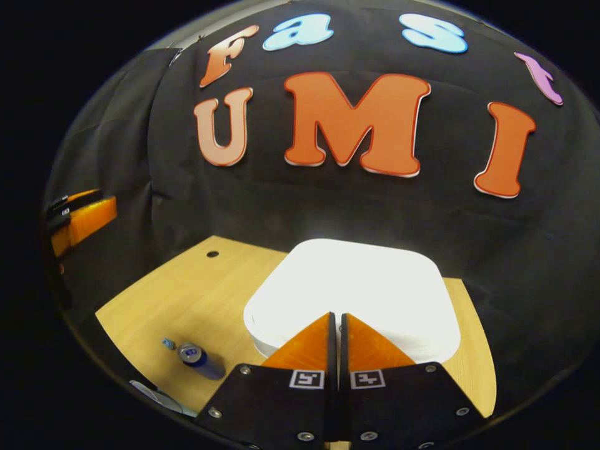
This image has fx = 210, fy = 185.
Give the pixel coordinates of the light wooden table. [184, 294]
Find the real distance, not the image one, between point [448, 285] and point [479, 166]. It's about 443 millimetres.
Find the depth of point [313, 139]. The camera is 453 millimetres from point [313, 139].
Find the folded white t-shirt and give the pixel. I can't find the folded white t-shirt in this picture.
